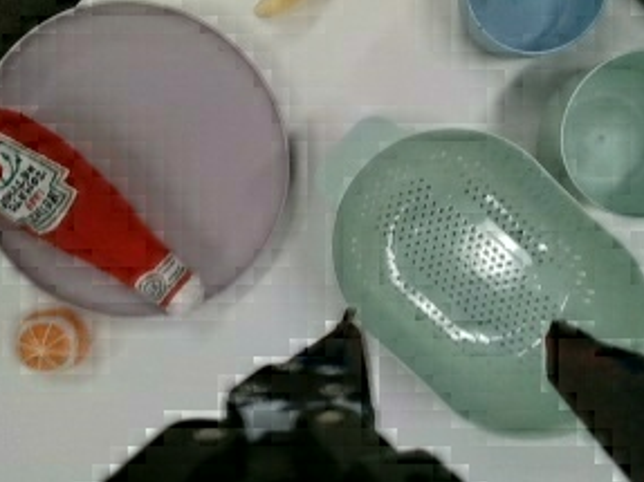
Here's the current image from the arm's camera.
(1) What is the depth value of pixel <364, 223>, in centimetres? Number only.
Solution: 51.8
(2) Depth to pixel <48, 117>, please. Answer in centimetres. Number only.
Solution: 56.0
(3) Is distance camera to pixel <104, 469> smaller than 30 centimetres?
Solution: No.
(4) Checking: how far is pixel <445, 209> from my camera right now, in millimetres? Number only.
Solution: 521
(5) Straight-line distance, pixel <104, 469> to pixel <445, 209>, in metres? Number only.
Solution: 0.351
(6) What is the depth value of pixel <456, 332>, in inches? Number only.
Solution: 20.7
